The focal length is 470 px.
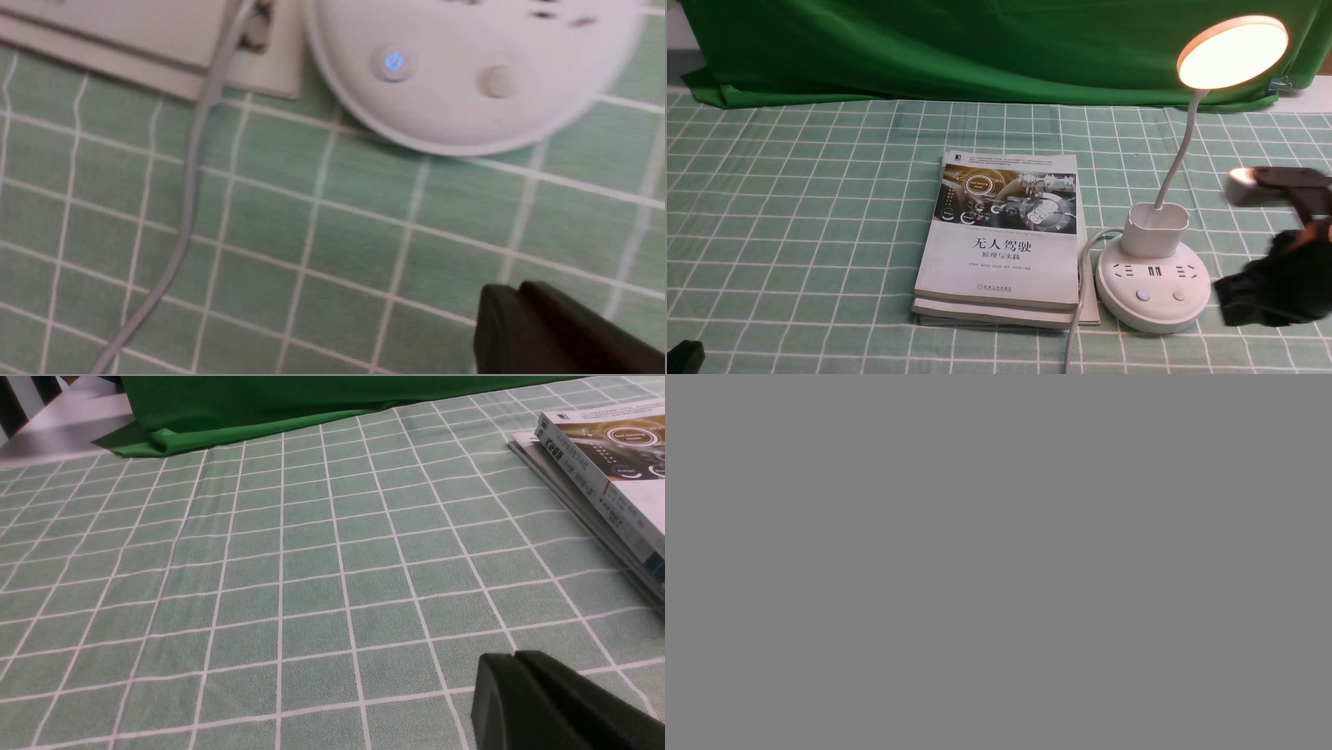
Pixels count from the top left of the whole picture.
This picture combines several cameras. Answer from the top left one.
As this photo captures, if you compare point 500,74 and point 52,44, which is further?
point 52,44

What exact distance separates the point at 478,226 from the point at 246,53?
141 mm

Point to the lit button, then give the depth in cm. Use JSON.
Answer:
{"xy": [394, 63], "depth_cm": 19.4}

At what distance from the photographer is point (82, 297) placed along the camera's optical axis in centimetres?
27.5

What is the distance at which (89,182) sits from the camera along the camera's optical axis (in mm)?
267

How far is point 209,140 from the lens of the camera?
24.8 centimetres

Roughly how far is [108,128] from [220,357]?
13.7 cm

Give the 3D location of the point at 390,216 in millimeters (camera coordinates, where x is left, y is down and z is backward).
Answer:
(-28, 14, -230)

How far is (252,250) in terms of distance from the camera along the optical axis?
0.812 feet

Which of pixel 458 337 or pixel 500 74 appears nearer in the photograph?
pixel 500 74

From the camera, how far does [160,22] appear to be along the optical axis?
0.21m

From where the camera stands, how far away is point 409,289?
0.758 feet

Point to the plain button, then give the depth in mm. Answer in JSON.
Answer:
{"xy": [498, 82], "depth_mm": 188}

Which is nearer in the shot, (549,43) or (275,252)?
(549,43)

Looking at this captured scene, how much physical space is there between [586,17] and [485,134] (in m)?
0.06

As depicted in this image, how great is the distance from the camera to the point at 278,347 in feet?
0.82

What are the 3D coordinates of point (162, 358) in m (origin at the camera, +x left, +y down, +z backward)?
(0.095, 0.096, -0.265)

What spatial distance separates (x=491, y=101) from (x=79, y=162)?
0.720ft

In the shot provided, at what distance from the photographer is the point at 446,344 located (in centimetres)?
23.0
